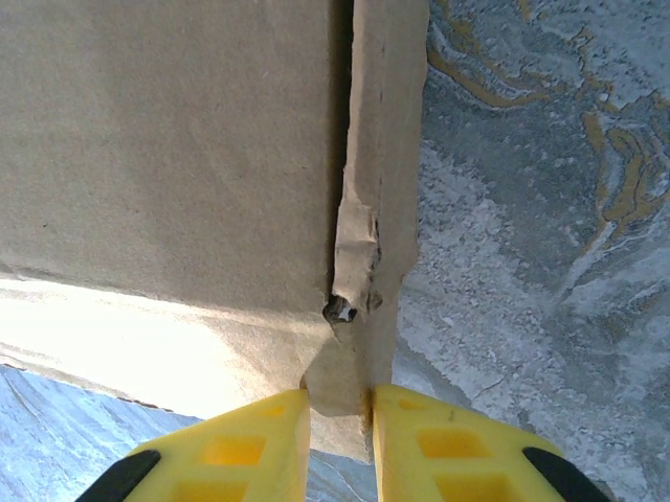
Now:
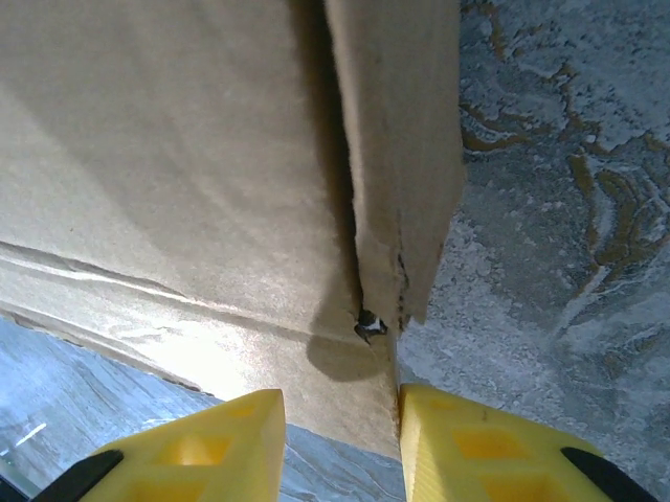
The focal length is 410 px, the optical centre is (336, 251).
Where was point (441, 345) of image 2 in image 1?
[442, 313]
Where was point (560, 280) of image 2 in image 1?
[568, 238]
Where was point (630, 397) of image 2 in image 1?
[631, 362]
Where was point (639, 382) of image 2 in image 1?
[640, 344]
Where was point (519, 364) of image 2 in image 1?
[522, 331]
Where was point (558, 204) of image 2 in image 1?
[570, 160]
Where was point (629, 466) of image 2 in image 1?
[627, 442]
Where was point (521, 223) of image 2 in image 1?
[534, 179]
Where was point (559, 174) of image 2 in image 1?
[573, 130]
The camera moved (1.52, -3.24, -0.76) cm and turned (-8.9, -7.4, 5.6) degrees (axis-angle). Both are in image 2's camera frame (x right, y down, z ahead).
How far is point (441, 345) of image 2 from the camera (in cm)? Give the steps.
In image 1: (442, 313)
Lens distortion: small
Corrected for the turn = (442, 313) rotated by (8.9, 7.4, -5.6) degrees = (502, 237)
Parallax in y = 237 - 345 = -108 px
Pixels from centre = 237 - 251 = -14 px
Depth = (focal length * move down - pixels from centre * move ahead) / parallax = (410 * (-3.24) - (-14) * (-0.76)) / (-108) = (-1328.4 - 10.64) / (-108) = -1339.04 / (-108) = 12.4 cm
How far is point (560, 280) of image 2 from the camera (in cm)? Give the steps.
In image 1: (568, 238)
Lens distortion: small
Corrected for the turn = (568, 238) rotated by (8.9, 7.4, -5.6) degrees = (644, 141)
Parallax in y = 141 - 280 = -139 px
Pixels from centre = 141 - 251 = -110 px
Depth = (focal length * move down - pixels from centre * move ahead) / parallax = (410 * (-3.24) - (-110) * (-0.76)) / (-139) = (-1328.4 - 83.6) / (-139) = -1412 / (-139) = 10.2 cm
